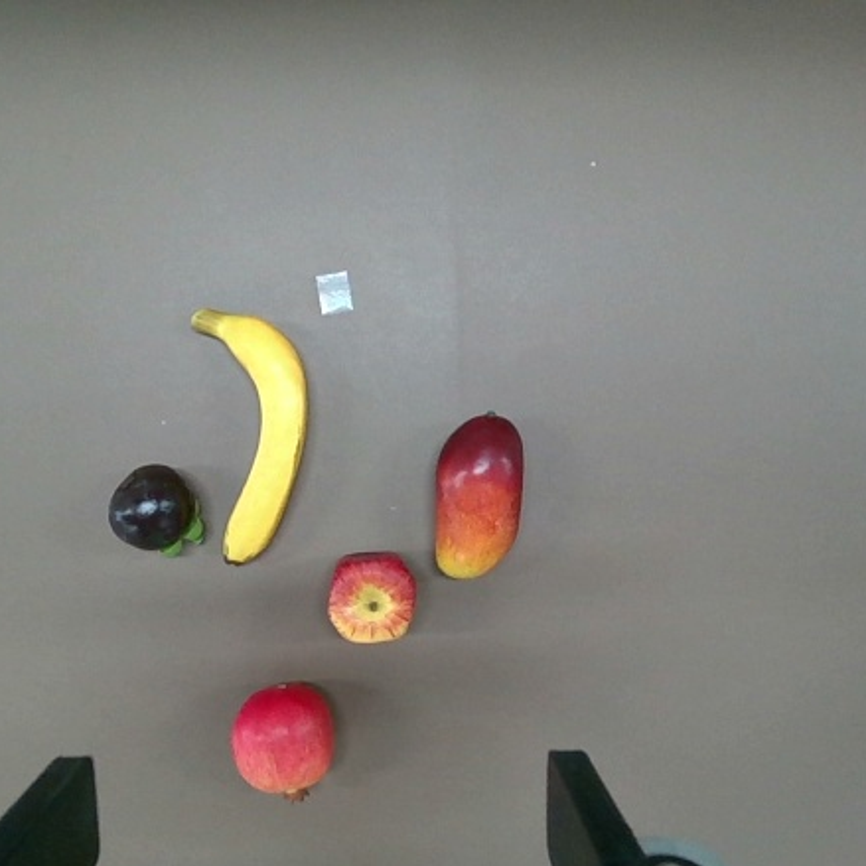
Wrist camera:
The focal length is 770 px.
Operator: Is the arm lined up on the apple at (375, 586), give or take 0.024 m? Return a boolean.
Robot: False
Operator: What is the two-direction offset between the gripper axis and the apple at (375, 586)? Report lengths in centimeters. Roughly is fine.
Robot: 1 cm to the right / 4 cm down.
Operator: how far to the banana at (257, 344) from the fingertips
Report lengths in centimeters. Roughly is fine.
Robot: 43 cm.
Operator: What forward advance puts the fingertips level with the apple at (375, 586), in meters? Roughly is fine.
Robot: 0.37 m.
